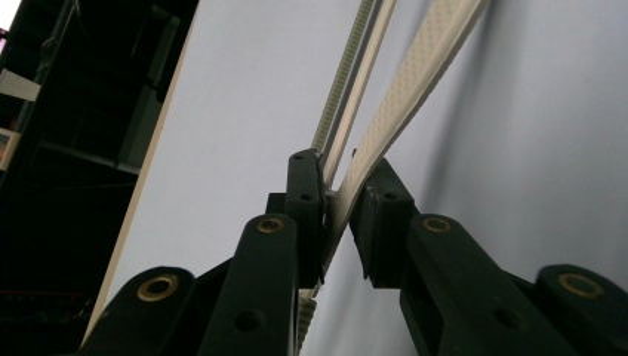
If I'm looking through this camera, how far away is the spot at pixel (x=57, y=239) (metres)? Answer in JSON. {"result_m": 1.384}
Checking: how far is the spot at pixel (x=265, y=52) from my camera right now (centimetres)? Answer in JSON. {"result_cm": 25.4}
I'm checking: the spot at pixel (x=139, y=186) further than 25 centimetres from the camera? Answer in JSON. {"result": true}
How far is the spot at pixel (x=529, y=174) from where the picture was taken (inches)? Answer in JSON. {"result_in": 4.2}
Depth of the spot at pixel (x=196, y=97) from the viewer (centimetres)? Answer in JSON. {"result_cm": 33.2}
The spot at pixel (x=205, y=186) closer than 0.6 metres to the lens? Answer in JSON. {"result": true}
